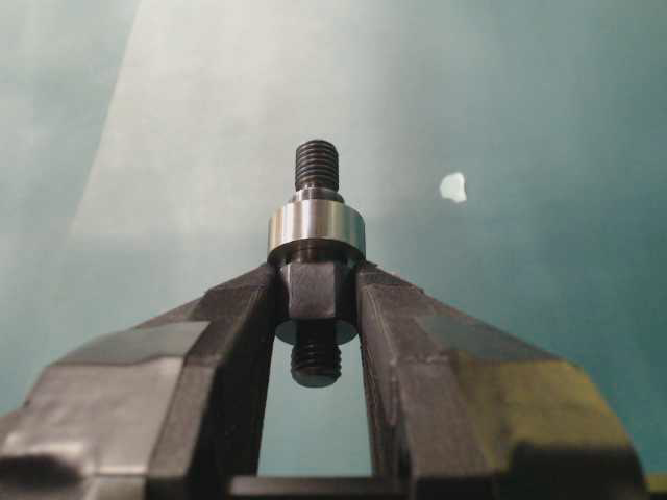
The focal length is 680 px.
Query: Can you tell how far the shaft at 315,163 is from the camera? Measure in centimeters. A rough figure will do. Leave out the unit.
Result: 17
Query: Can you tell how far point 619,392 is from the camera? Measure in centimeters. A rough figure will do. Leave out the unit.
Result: 24
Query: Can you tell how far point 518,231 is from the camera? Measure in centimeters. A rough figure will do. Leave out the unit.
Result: 28
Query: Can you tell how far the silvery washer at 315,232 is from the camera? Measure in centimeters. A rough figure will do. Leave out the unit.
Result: 16
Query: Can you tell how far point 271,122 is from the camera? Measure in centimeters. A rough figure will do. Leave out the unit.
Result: 32
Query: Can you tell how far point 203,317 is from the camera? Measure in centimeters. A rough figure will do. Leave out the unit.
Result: 11
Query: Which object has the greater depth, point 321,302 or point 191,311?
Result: point 321,302
